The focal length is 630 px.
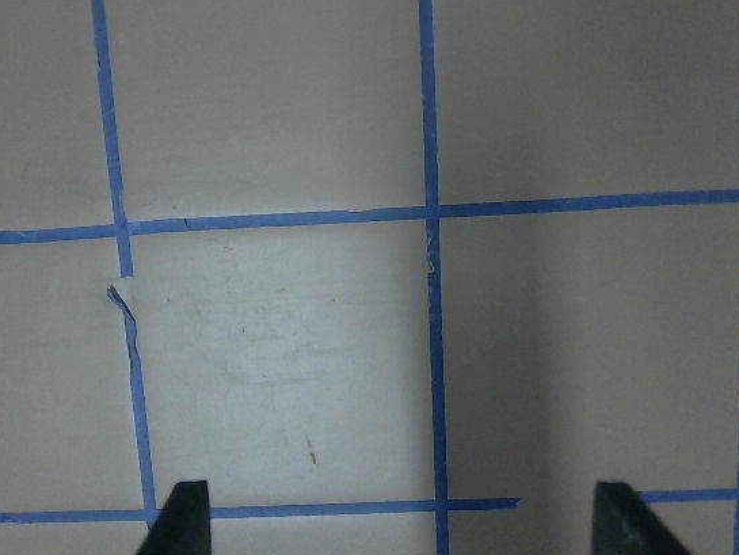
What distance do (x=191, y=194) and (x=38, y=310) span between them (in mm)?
156

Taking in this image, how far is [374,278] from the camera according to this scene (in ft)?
1.595

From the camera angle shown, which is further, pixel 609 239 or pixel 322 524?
pixel 322 524

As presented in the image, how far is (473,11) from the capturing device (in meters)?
0.453

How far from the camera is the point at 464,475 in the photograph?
0.513 m

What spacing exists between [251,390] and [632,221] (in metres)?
0.322

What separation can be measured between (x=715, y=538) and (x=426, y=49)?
0.454 meters

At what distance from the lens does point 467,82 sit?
0.461 meters

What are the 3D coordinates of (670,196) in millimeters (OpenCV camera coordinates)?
(225, -61, 475)

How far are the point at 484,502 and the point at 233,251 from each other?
0.940 feet

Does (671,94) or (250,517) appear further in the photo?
(250,517)

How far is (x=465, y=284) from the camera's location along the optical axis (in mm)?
487

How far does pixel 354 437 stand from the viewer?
0.508m

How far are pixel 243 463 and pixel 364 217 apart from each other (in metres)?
0.223

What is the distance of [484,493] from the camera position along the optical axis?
516 mm

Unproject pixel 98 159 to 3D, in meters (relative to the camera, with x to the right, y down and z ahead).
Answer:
(-0.207, -0.090, 0.471)

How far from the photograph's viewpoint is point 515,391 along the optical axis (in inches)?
19.73

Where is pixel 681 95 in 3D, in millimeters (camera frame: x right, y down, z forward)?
(228, -133, 463)

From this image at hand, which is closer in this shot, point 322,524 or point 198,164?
point 198,164

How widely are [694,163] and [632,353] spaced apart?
5.93 inches

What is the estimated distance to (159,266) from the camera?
19.08 inches
